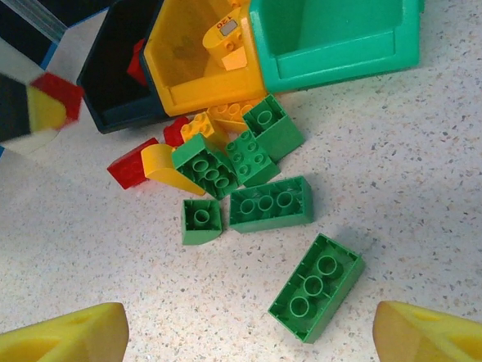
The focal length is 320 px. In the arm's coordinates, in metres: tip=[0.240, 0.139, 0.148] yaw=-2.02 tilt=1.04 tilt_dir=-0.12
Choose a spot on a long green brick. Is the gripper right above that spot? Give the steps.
Long green brick: at (317, 287)
Going straight down, the gripper lands at: (357, 346)
Error right in the picture ~ -0.018 m
Error up in the picture ~ 0.038 m
Picture right, in the arm's axes = (cos(yaw), sin(yaw)) = (cos(-2.02), sin(-2.02)) = (-0.434, -0.901)
Picture up, in the arm's axes = (-sin(yaw), cos(yaw)) = (0.901, -0.434)
Move = error right * picture right + error up * picture up = -0.018 * (-0.434, -0.901) + 0.038 * (0.901, -0.434) = (0.042, 0.000) m
New position = tip + move = (0.240, 0.139) + (0.042, 0.000) = (0.282, 0.139) m
Distance to move = sqrt(0.042**2 + 0.000**2) = 0.042 m
Lined up (within 0.02 m)? 0.042 >= 0.02, so no
